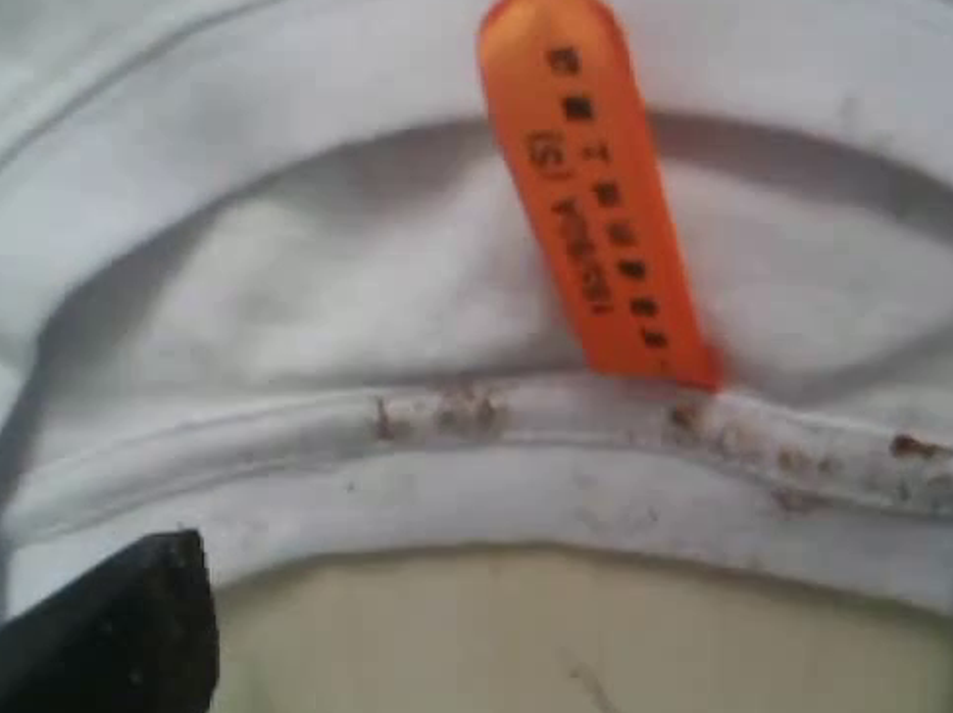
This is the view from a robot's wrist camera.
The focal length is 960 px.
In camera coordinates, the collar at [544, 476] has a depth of 0.130 m.
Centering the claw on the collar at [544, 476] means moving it 0.006 m left and 0.009 m up.
